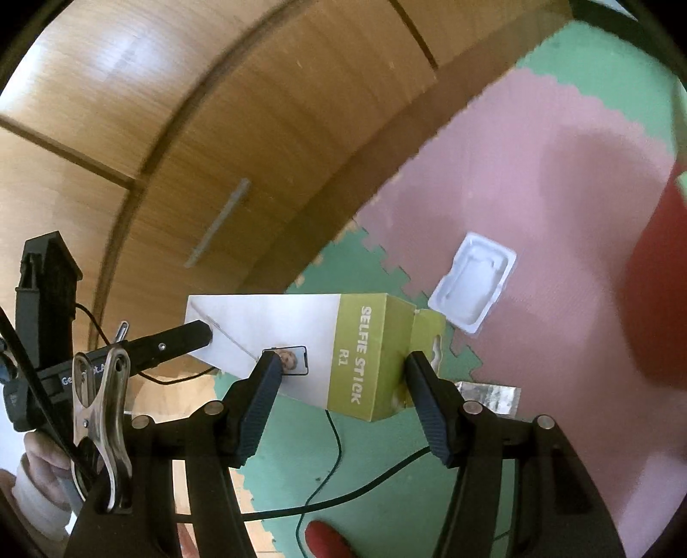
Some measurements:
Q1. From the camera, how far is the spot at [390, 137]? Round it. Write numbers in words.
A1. Fifteen inches.

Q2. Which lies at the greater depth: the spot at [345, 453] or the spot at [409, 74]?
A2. The spot at [345, 453].

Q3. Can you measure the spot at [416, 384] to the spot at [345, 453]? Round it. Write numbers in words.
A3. Fourteen inches.

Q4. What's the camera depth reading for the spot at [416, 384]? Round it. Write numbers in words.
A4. Four inches.

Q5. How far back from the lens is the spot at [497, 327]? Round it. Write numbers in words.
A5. Eleven inches.

